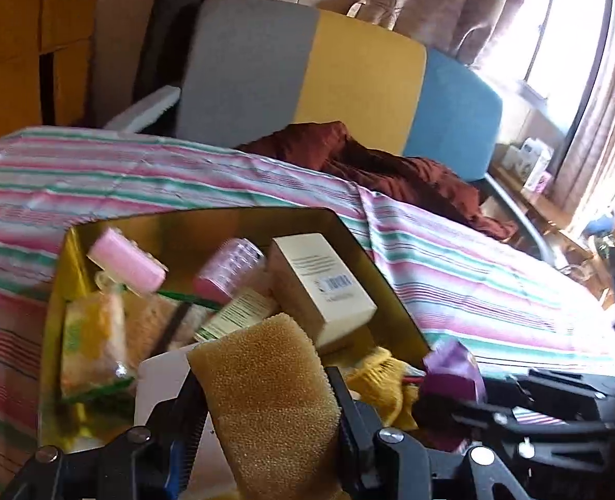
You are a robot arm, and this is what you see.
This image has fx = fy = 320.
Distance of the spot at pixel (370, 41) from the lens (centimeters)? Looking through the camera, the spot at pixel (370, 41) is about 86.4 centimeters away.
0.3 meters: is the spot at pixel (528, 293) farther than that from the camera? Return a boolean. True
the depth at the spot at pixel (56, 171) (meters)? Seen from the camera, the spot at pixel (56, 171) lies at a depth of 0.372 meters.
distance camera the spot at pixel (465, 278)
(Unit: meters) Along the camera's viewing axis, the spot at pixel (465, 278) is 0.443 meters out.
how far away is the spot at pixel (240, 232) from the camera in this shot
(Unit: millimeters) Measured from the camera, the spot at pixel (240, 232) is 323 millimeters away.
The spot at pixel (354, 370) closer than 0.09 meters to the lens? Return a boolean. False
